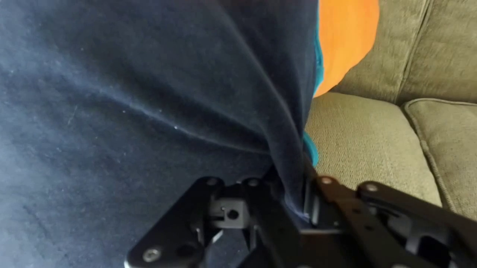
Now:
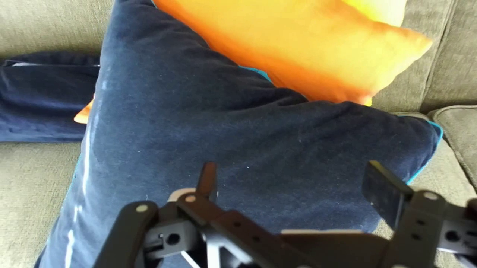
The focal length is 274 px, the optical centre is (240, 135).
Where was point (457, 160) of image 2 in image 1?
[419, 146]
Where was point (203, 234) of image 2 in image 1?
on the gripper
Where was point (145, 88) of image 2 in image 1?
out of view
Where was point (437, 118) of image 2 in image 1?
[408, 107]
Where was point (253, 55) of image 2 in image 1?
out of view
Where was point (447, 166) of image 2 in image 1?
[404, 146]
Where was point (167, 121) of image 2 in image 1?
out of view
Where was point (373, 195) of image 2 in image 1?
on the gripper
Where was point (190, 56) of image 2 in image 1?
out of view
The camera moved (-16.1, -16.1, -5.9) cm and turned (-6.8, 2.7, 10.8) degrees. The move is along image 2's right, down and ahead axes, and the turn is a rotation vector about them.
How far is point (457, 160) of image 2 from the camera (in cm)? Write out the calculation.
In image 1: (419, 146)
Lens distortion: small
With the camera's turn undone = (419, 146) rotated by (6.8, -2.7, -10.8) degrees = (399, 82)
Disparity in y = 82 − 160 = -78 px
Pixels from centre = 82 − 135 = -53 px
Depth = (focal length × move down − pixels from centre × move ahead) / disparity = (274 × (-16.1) − (-53) × (-5.9)) / (-78) = (-4411.4 − 312.7) / (-78) = -4724.1 / (-78) = 60.6 cm
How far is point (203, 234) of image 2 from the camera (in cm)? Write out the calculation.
In image 1: it moves with the camera, so can't triangulate
Depth by eye ≈ 9.7 cm
